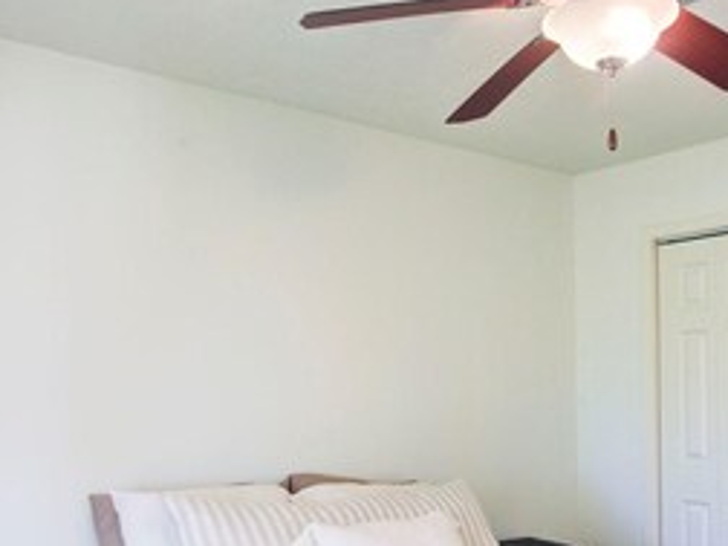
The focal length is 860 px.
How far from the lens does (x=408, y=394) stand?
141 inches

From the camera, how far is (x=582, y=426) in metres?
4.17

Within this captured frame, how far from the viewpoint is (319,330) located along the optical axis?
336cm

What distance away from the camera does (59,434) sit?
8.93ft

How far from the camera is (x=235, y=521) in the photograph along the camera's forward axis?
2538 mm

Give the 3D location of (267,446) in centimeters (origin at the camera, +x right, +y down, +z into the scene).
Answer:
(-36, 65, 315)

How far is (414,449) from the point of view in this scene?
3558 millimetres

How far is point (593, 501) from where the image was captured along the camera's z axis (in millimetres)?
4068

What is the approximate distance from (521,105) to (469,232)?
0.74 meters

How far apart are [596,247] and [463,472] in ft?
4.34

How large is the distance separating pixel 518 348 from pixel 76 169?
211 centimetres

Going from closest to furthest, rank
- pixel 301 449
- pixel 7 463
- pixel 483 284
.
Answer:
pixel 7 463 < pixel 301 449 < pixel 483 284

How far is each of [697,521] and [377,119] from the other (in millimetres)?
2232

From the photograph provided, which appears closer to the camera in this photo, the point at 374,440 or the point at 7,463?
the point at 7,463

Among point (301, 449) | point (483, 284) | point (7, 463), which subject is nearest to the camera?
point (7, 463)

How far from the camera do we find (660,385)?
12.8 ft

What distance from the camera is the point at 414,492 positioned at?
9.72 feet

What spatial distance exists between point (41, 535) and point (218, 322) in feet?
3.05

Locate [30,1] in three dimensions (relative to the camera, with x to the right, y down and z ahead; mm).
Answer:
(-923, -736, 2543)

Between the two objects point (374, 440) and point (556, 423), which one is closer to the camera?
point (374, 440)

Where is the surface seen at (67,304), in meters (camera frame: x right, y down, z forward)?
(-0.95, 0.12, 2.81)

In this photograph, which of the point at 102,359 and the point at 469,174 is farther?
the point at 469,174

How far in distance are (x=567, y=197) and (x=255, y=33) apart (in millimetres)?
2130
